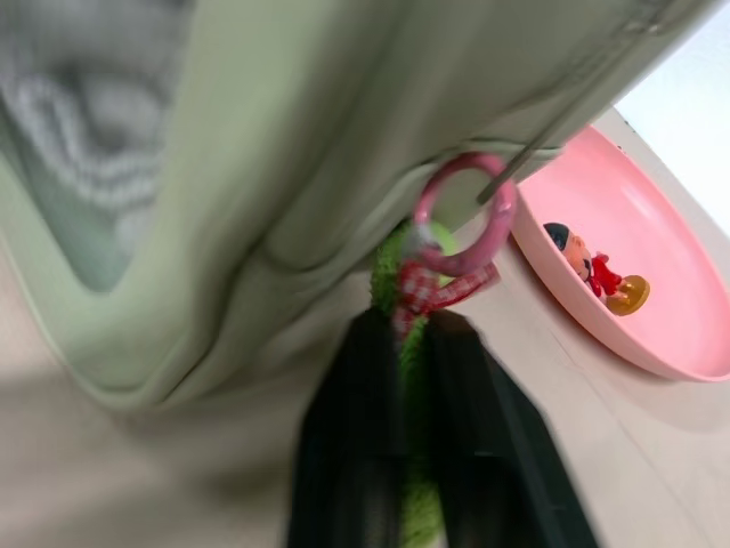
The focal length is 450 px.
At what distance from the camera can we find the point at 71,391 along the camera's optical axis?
9.9 centimetres

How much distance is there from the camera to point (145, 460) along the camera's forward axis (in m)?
0.100

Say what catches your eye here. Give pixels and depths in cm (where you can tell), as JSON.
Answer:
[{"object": "pink ring", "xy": [464, 212]}, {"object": "green plush keychain", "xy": [413, 376], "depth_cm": 7.8}]

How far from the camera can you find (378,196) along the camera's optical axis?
7.3cm

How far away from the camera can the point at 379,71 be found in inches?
2.63

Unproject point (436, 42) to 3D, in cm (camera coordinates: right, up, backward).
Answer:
(1.1, 3.2, -6.2)

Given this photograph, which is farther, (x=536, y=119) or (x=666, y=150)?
(x=666, y=150)

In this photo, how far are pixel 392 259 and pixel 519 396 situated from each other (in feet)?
0.100

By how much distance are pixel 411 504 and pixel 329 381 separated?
0.084 ft

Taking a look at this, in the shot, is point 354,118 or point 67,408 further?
point 67,408

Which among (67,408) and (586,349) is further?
(586,349)

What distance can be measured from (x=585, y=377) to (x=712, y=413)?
11.0 cm

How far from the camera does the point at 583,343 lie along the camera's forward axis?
220 mm

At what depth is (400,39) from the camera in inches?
2.48

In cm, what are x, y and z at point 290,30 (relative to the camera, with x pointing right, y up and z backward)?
(-1.0, 3.5, -6.4)

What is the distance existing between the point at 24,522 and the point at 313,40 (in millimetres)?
102

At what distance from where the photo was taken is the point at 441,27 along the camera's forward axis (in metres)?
0.062

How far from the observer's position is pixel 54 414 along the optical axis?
9.6cm
